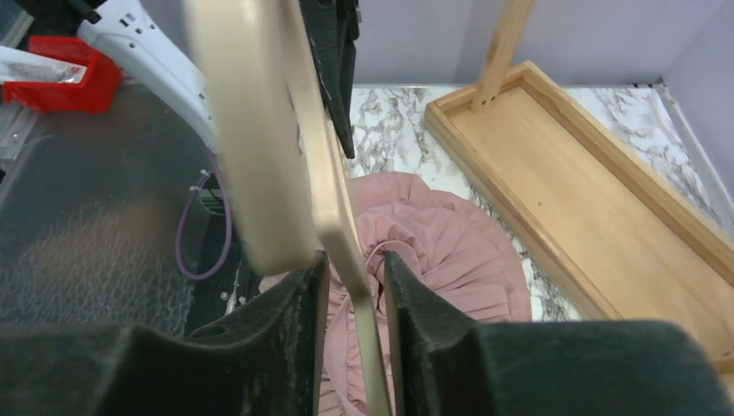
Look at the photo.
What's the distance from my viewpoint to point x=70, y=166? Tell me briefly. Answer: Maybe 65.9 cm.
Please report the distance between the lens and point x=57, y=237. Tell me briefly. Answer: Looks like 59.4 cm.
how far is it point x=396, y=220 to point x=669, y=277
Tell me briefly. Answer: About 42.0 cm, straight-line.
Please tell me the depth of point x=471, y=102 as seen from the camera. Tell me briefly. Answer: That's 69.7 cm.
Out of point x=396, y=220 and point x=186, y=388, which is closer in? Tell me briefly. Answer: Point x=186, y=388 is the nearer one.
i need the depth for point x=669, y=277
Tell me briefly. Answer: Looks like 55.2 cm.
At what distance from the camera does point x=493, y=313 appear? Tell me briefly. Answer: About 48.4 cm.
Work out how far point x=471, y=102 is from point x=493, y=313. Tell me briefly. Answer: 39.6 cm
